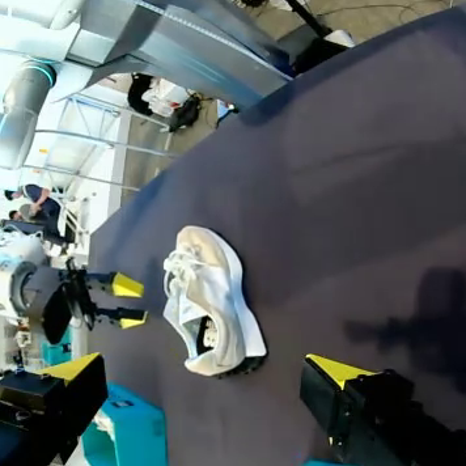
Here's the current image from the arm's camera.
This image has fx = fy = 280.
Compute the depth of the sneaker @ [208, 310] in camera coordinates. 15.8 inches or so.
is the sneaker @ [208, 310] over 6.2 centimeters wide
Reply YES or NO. YES
